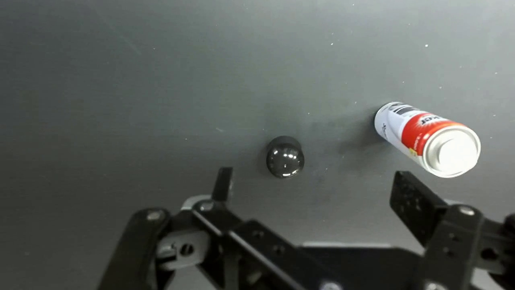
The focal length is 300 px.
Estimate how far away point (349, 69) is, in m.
0.398
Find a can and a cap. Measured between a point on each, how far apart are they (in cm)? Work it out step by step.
Can: pixel (422, 137), depth ≈ 28.6 cm
Cap: pixel (285, 159), depth ≈ 38.9 cm
Difference across the image ≈ 12.7 cm
Depth difference = 38.9 − 28.6 = 10.3 cm
Total distance = √(difference across the image² + depth difference²) = √(12.7² + 10.3²) = 16.4 cm
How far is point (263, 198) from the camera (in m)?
0.460
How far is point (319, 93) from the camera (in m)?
0.408
